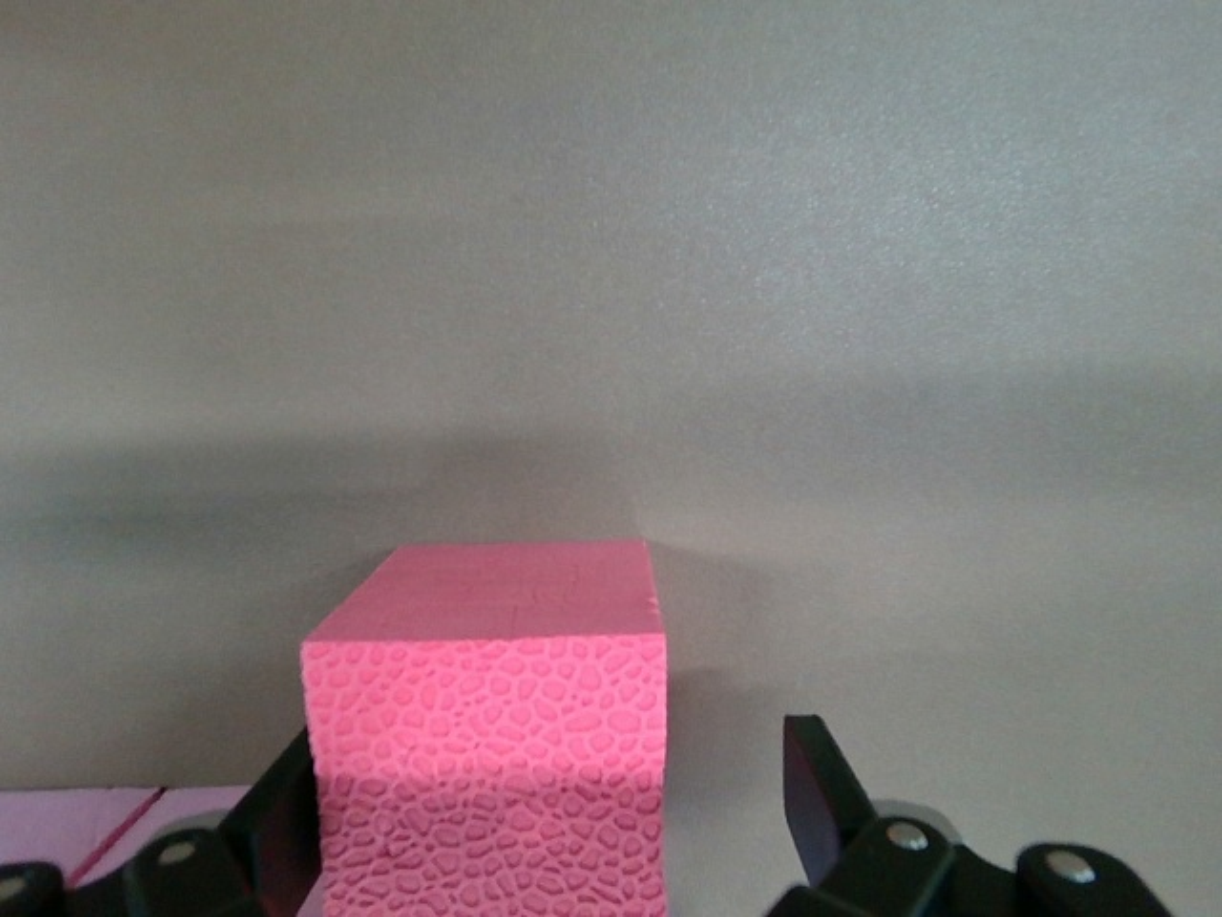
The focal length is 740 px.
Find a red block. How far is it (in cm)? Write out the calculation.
Position in the image: (485, 682)
Edge pixels: (310, 728), (665, 728)
Size in the image = 665 - 310 = 355 px
True size ≈ 5.8 cm
Depth = focal length · true size / size in the image = 740 · 5.8 / 355 = 12.1 cm
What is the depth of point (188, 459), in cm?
17.4
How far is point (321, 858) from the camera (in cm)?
13.4
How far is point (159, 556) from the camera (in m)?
0.18
